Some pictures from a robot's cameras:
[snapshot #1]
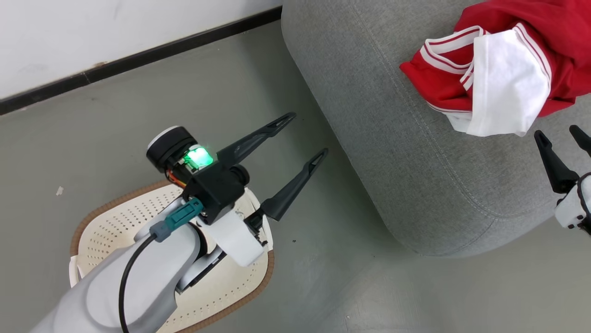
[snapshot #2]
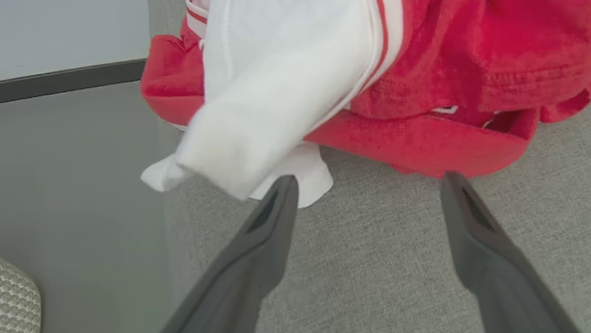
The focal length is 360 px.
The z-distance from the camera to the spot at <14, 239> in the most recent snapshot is 505 mm.
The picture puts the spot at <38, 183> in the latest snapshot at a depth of 540 mm.
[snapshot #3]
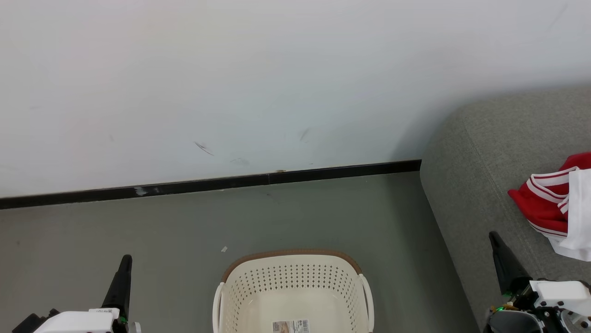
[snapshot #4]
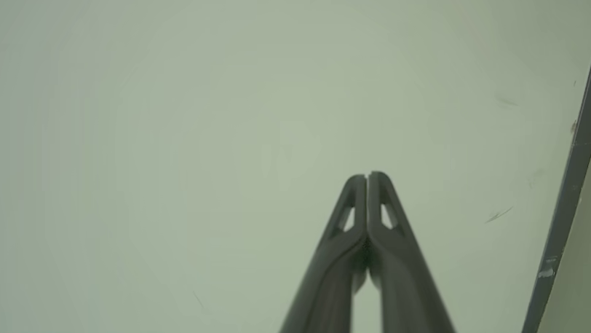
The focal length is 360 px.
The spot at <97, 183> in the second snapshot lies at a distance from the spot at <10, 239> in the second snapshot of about 122 mm.
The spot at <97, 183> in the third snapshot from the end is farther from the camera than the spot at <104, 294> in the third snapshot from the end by 73 mm.
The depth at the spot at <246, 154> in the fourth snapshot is 591 mm.
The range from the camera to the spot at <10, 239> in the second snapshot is 507 mm.
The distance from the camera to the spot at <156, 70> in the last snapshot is 508 mm.
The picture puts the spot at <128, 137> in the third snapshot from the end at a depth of 566 mm.
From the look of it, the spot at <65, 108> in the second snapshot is 597 mm from the camera.
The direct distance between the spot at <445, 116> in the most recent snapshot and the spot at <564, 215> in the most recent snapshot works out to 368 mm.
